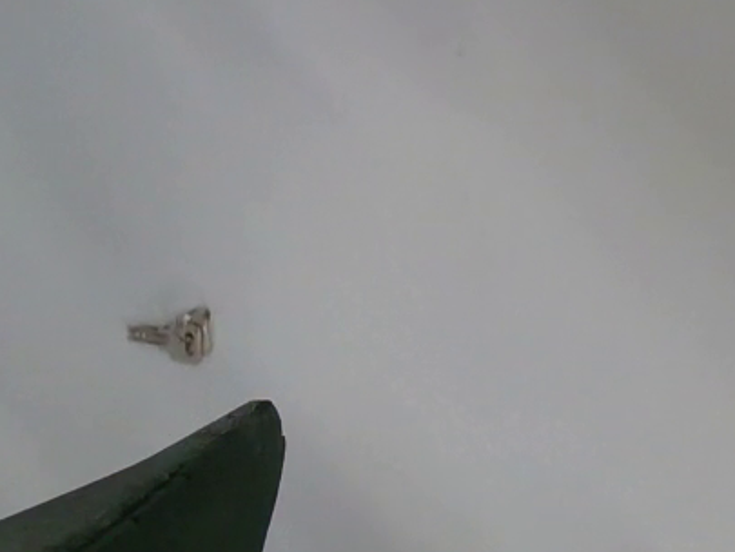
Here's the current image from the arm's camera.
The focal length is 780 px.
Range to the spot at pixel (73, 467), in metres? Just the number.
0.413
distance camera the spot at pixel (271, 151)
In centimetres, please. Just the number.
34.7
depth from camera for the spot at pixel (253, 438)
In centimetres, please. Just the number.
13.6
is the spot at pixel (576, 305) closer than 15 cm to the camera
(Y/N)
N
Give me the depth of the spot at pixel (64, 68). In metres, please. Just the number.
0.391
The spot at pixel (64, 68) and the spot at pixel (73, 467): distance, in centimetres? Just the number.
18.9
